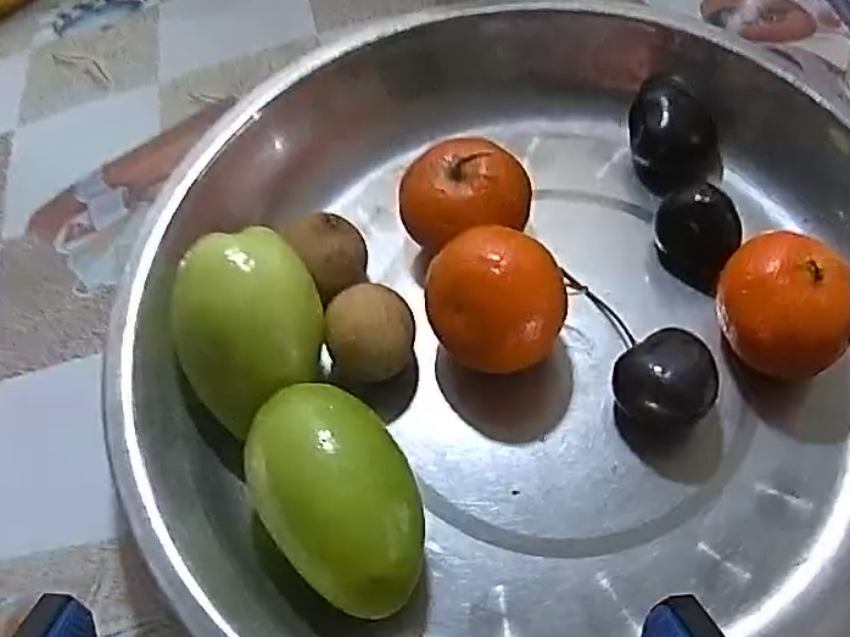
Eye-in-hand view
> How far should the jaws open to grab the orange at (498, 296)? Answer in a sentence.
The true width of the orange at (498, 296) is 1.4 inches.
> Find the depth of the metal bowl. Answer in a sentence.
The distance between the lens and the metal bowl is 6.6 inches.
